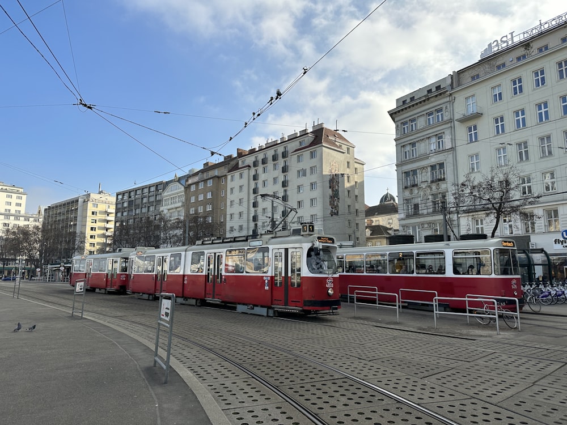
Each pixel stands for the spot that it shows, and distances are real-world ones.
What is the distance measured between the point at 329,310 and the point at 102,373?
11147 mm

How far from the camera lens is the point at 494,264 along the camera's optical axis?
51.5ft

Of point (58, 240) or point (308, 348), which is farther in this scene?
point (58, 240)

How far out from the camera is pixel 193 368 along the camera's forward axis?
705 cm

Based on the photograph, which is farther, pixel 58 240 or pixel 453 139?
pixel 58 240

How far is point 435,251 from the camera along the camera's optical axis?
17719 mm

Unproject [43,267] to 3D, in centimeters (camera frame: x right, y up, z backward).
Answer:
(-4710, -1076, -7731)

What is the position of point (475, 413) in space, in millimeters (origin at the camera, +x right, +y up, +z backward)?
(2406, -2512, -4914)

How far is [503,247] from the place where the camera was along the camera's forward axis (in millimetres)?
15898

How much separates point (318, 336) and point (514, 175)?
1013 inches

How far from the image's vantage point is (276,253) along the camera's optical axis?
49.3 feet

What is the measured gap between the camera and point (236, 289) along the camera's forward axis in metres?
16.8

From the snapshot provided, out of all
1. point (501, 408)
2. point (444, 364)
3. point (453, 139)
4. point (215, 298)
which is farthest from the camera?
point (453, 139)

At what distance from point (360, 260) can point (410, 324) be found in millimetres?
8138

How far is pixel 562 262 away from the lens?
30750 millimetres

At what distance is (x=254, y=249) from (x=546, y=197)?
90.3 ft

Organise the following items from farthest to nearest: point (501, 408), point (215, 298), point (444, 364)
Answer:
point (215, 298) → point (444, 364) → point (501, 408)

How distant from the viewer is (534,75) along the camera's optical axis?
112 feet

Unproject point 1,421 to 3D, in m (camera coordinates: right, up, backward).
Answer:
(-3.14, -2.32, -4.38)

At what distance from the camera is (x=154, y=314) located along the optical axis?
1622 centimetres

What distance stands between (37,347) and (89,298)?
18539 millimetres

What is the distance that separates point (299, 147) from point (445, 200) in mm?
27611

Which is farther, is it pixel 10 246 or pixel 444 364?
pixel 10 246
